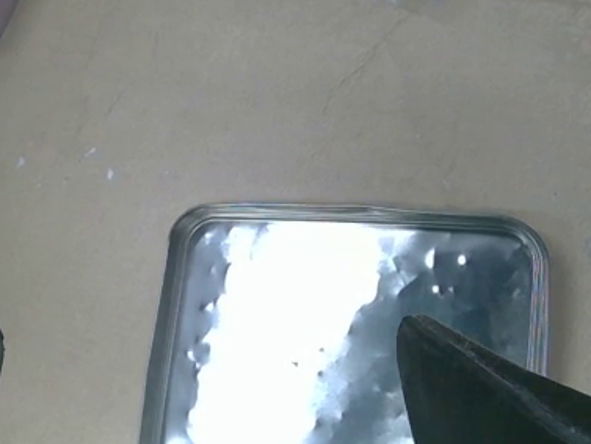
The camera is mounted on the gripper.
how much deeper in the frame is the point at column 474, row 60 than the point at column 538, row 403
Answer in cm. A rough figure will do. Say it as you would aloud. Twenty-four centimetres.
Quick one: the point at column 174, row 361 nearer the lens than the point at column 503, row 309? No.
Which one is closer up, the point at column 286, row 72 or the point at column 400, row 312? The point at column 400, row 312.
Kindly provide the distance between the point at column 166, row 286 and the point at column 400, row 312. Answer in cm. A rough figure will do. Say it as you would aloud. Twelve centimetres.
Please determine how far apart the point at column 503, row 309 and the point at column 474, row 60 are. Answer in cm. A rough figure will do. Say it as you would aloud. Twelve centimetres.
